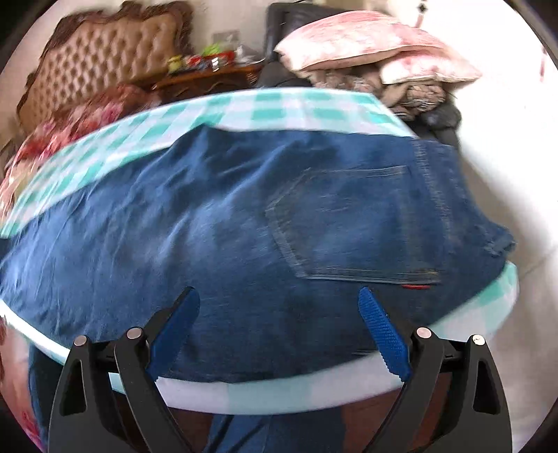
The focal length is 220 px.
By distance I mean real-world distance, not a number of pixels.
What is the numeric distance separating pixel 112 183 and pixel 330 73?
2.271ft

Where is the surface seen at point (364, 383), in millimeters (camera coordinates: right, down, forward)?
(57, 103, 110)

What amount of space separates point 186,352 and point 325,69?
2.559 ft

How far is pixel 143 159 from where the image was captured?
24.3 cm

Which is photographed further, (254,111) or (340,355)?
(254,111)

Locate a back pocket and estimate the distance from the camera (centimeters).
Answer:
(348, 219), 17.0 centimeters

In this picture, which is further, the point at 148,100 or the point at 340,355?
the point at 148,100

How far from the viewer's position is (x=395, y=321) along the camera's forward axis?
75mm

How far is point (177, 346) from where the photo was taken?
76 millimetres

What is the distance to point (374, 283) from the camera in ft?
0.44

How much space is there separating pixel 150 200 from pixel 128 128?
376mm

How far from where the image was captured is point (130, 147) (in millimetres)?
311

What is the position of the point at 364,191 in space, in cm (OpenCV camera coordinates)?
(7.9, -3.7, 18.9)

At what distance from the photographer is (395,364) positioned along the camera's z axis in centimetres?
6.2

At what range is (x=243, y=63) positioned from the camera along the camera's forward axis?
0.91m

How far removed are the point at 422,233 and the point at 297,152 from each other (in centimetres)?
15.3

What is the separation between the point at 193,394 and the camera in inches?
4.24

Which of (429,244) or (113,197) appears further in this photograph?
(113,197)
